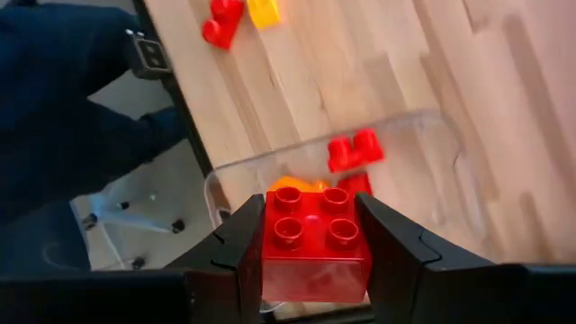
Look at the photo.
Which one's further back, point (250, 135) or point (82, 265)? Tell me briefly. Point (82, 265) is the more distant one.
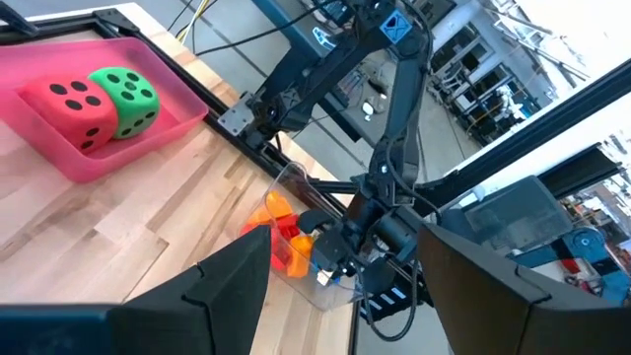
Which one's further back, point (248, 195) or point (358, 228)? Tell me briefly. Point (248, 195) is the more distant one.
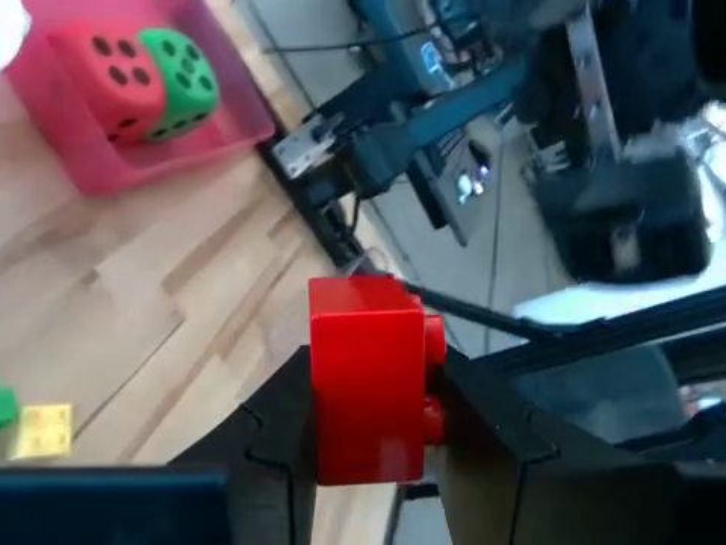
Which one's further back, point (294, 411) or point (161, 41)? Tell me briefly. Point (161, 41) is the more distant one.
